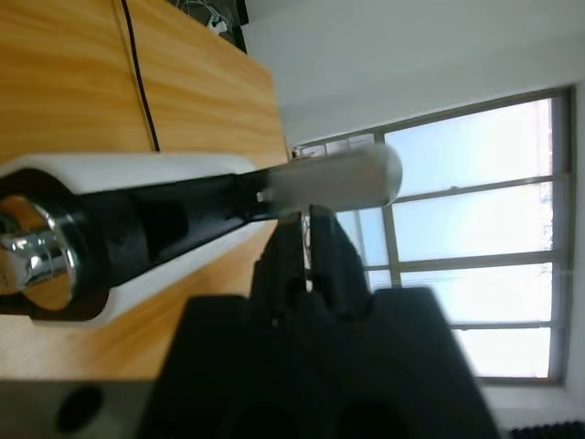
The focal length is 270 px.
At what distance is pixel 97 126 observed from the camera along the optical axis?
1.156 ft

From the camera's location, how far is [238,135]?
0.693m

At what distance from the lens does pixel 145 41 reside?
43.5cm

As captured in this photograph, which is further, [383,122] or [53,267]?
[383,122]

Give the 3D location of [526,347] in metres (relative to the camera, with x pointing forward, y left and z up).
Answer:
(2.716, -2.319, -1.115)

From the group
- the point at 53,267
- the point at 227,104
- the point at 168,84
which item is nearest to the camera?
the point at 53,267

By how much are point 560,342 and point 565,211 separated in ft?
4.324

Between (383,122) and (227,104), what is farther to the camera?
(383,122)

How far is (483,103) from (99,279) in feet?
9.389

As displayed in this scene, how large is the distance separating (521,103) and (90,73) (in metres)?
2.863

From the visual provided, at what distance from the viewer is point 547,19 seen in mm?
1778

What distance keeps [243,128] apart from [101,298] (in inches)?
26.09

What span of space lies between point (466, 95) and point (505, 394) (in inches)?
117.50

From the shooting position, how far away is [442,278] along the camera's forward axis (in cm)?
276.2

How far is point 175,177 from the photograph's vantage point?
19.1cm

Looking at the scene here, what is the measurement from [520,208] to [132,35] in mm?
2951

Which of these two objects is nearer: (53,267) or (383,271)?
(53,267)

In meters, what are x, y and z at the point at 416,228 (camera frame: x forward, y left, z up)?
(2.684, -1.164, 0.089)

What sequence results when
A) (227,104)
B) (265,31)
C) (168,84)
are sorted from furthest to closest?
(265,31) > (227,104) > (168,84)

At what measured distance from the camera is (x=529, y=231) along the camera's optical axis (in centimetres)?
240.4

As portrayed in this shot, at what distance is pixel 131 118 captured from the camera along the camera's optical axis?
0.400 m

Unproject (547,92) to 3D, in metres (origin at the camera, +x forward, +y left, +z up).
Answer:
(2.061, -1.951, 1.130)

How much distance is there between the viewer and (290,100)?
2.454 meters
